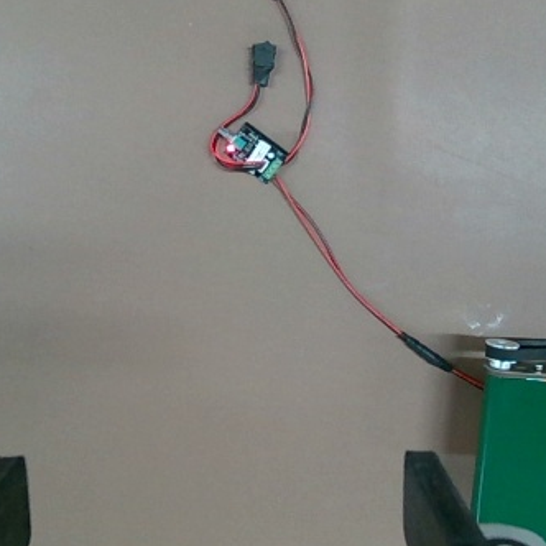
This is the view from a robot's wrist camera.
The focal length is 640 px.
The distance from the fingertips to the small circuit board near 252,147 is 17.0 in.
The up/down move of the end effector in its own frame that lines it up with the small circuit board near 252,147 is 3.9 in up.
